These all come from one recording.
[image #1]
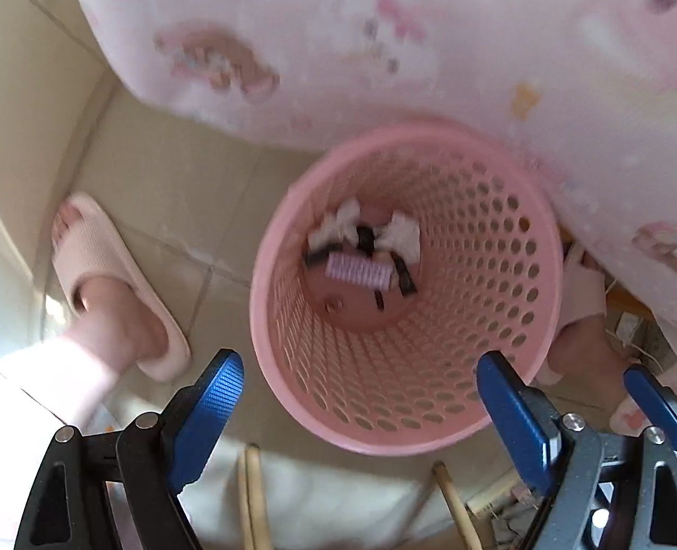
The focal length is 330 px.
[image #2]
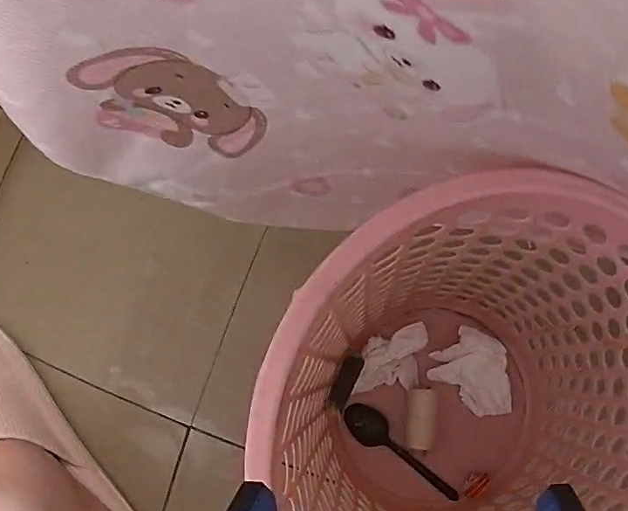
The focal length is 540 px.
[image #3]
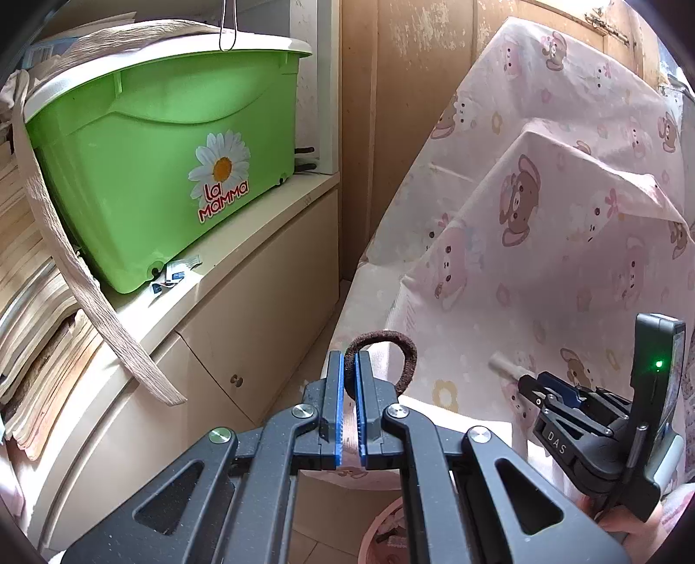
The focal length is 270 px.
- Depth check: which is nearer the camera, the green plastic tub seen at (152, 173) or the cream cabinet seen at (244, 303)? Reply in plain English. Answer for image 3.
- Between the green plastic tub seen at (152, 173) and the cream cabinet seen at (244, 303), the one more in the foreground is the green plastic tub.
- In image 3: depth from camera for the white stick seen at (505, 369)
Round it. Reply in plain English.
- Measured from the camera, the white stick seen at (505, 369) is 0.22 m away.
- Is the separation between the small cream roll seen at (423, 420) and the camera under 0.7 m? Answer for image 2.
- Yes.
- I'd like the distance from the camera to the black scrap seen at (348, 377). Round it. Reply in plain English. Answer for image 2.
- Relative to the camera, the black scrap seen at (348, 377) sits at a depth of 0.39 m.
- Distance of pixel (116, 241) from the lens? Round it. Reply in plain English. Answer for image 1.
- The distance between the camera and pixel (116, 241) comes out to 0.35 m.
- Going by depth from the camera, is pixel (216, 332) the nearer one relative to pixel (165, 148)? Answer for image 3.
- No.
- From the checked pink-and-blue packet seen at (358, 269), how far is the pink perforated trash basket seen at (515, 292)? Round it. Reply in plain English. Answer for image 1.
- Going straight from the checked pink-and-blue packet seen at (358, 269) to the pink perforated trash basket seen at (515, 292) covers 0.18 m.
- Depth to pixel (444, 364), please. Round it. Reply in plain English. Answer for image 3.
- By my estimate, pixel (444, 364) is 0.23 m from the camera.
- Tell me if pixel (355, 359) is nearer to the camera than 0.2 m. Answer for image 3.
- Yes.
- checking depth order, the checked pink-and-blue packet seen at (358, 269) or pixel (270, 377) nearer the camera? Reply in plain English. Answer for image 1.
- In the depth comparison of the checked pink-and-blue packet seen at (358, 269) and pixel (270, 377), the closer one is pixel (270, 377).
